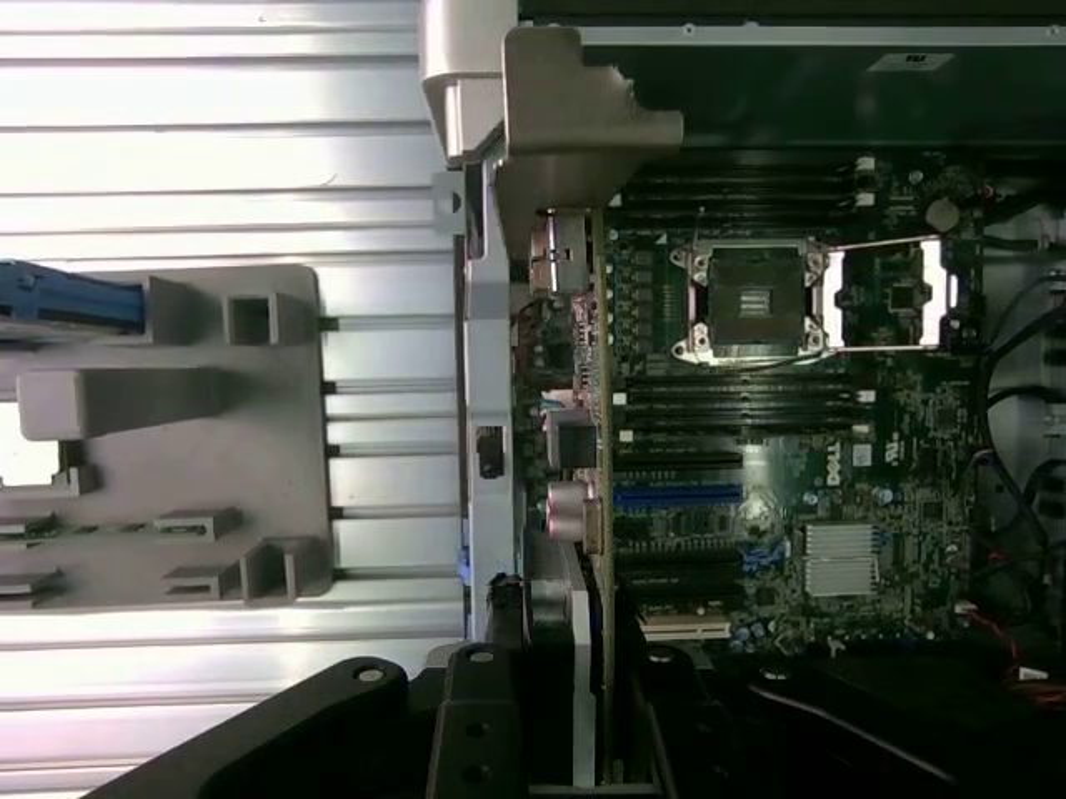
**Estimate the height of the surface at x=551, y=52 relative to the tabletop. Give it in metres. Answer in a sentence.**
The surface at x=551, y=52 is 0.309 m above the tabletop.

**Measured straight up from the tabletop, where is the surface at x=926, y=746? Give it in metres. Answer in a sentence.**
Measured up from the tabletop, the surface at x=926, y=746 is at 0.333 m.

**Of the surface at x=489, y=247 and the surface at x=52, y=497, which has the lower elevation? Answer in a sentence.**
The one that's lower is the surface at x=52, y=497.

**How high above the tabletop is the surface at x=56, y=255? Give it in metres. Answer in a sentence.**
Relative to the tabletop, the height of the surface at x=56, y=255 is 0.000 m.

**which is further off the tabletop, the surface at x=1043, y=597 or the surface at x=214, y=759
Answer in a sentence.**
The one that's higher is the surface at x=214, y=759.

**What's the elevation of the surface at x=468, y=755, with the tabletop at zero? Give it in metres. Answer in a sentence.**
Relative to the tabletop, the height of the surface at x=468, y=755 is 0.335 m.

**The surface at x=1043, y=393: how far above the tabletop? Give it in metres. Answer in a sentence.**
The surface at x=1043, y=393 is 0.000 m above the tabletop.

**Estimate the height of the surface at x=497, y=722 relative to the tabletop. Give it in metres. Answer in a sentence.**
Relative to the tabletop, the height of the surface at x=497, y=722 is 0.328 m.

